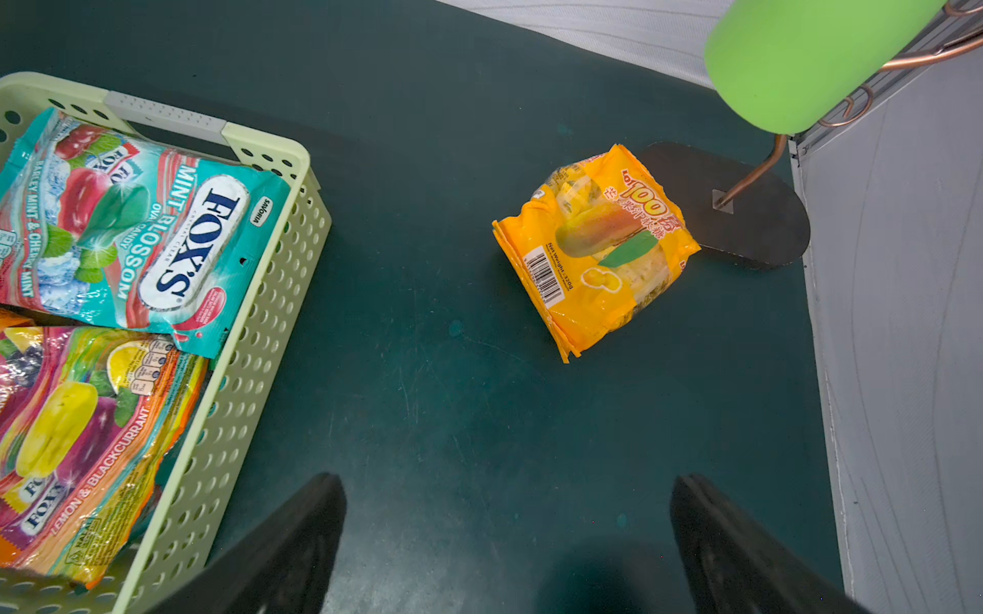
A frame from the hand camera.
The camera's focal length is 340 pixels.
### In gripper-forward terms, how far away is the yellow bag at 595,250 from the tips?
Around 24.2 centimeters.

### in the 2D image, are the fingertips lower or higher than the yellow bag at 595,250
Lower.

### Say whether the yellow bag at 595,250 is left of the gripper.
No.

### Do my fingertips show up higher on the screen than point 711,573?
Yes.

